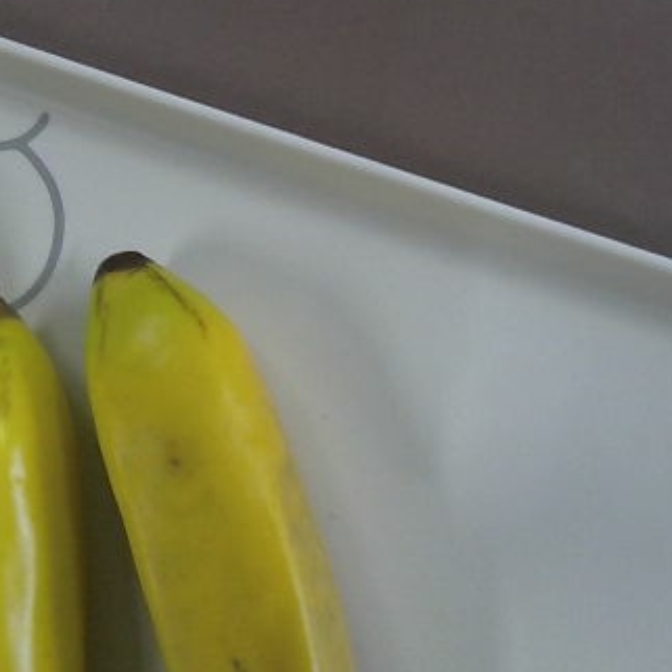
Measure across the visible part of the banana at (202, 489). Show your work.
Real size ≈ 3.4 cm
Opposite edges: (119, 514), (292, 463)
Size in pixels = √((292 − 119)² + (514 − 463)²) = 180 px
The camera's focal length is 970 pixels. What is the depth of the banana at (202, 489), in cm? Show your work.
Distance from the camera = focal length × real size ÷ size in pixels = 970 × 3.4 ÷ 180 = 18.3 cm
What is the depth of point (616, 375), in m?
0.211
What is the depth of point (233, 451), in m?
0.183
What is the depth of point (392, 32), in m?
0.226
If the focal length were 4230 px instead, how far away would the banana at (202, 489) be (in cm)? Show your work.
Distance from the camera = focal length × real size ÷ size in pixels = 4230 × 3.4 ÷ 180 = 79.9 cm
